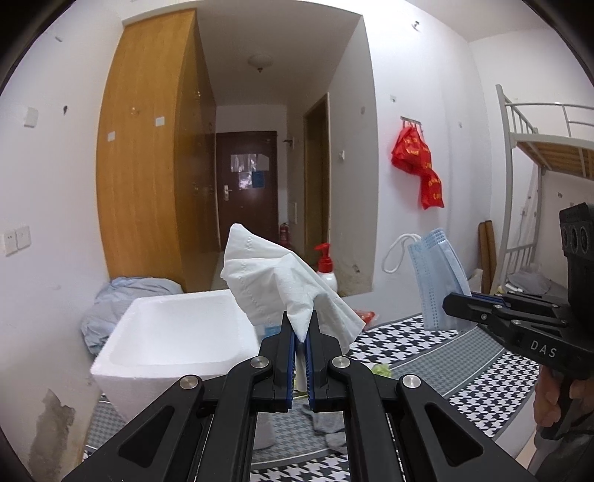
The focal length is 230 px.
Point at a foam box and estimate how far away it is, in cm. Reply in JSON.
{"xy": [167, 333], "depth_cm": 29.4}
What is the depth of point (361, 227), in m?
1.668
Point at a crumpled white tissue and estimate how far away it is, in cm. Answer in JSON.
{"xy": [274, 282], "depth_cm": 12.1}
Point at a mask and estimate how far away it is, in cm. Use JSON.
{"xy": [439, 274], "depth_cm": 16.4}
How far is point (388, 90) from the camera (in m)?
1.183
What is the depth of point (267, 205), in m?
3.822
